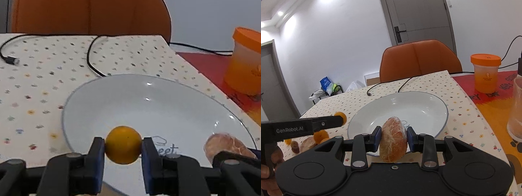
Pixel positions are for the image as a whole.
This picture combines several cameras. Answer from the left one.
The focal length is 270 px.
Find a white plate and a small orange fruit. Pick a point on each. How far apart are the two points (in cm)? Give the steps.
White plate: pixel (156, 99), depth ≈ 34.4 cm
Small orange fruit: pixel (124, 144), depth ≈ 13.9 cm
Offset across the image ≈ 4.2 cm
Depth offset = 34.4 - 13.9 = 20.5 cm
Total distance = √(offset across the image² + depth offset²) = √(4.2² + 20.5²) = 20.9 cm
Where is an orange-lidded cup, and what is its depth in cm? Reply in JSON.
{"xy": [253, 63], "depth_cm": 44.7}
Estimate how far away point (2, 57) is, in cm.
39.5
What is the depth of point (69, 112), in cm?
25.9
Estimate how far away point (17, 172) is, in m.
0.086
